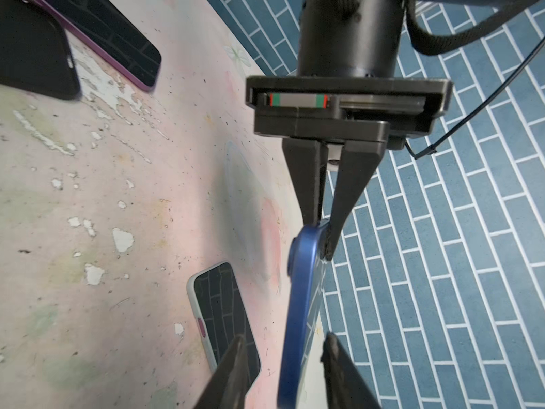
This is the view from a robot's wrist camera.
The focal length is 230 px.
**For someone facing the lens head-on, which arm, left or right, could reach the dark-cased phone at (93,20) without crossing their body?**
Right

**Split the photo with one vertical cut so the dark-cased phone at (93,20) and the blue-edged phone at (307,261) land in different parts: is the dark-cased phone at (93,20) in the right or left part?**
Left

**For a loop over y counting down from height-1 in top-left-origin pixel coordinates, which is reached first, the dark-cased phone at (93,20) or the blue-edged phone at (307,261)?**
The blue-edged phone

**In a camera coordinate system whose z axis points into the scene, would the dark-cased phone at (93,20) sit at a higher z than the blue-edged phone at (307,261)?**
Yes

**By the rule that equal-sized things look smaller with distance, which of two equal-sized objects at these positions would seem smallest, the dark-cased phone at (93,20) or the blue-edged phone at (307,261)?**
The dark-cased phone

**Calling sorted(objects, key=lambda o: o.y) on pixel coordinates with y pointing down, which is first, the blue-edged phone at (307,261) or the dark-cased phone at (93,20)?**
The dark-cased phone

